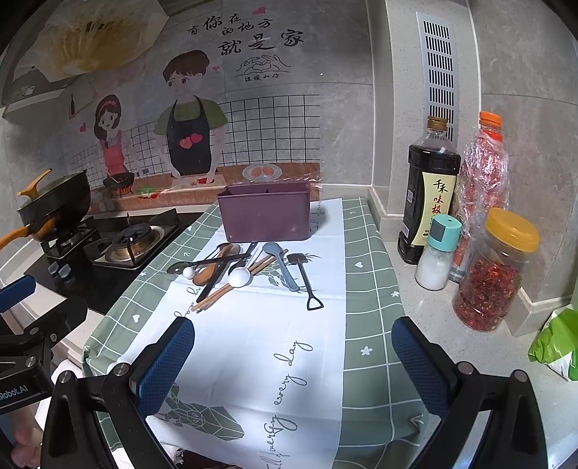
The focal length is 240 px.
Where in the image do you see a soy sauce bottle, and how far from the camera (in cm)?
(428,197), 32.9 cm

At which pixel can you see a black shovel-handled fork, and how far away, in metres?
(306, 281), 0.374 metres

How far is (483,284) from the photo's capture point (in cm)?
22.8

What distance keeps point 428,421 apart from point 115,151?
3.626 feet

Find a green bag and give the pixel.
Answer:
(569, 342)

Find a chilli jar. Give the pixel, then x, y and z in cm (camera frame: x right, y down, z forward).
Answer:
(493, 273), at (26.5, 4.5, 21.5)

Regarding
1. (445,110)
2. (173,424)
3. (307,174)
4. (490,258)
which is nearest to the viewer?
(173,424)

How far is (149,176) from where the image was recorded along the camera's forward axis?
72.2 cm

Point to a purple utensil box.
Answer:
(269,216)

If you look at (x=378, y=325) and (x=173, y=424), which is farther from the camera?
(x=378, y=325)

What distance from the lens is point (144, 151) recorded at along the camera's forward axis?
67.7cm

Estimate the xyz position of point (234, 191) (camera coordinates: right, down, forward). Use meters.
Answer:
(-0.125, -0.100, 0.520)

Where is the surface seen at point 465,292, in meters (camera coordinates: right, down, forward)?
(0.255, 0.079, 0.261)

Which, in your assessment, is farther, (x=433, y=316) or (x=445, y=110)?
(x=445, y=110)

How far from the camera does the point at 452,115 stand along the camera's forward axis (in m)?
0.328

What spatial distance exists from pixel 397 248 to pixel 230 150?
0.520 m

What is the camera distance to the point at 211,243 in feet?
1.655

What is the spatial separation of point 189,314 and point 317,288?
0.671ft

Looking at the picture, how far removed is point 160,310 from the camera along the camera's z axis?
32.7 cm

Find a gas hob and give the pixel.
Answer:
(103,247)

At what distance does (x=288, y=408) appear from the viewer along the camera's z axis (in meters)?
0.185

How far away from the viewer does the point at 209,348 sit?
0.265 metres

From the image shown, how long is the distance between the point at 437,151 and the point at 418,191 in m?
0.075
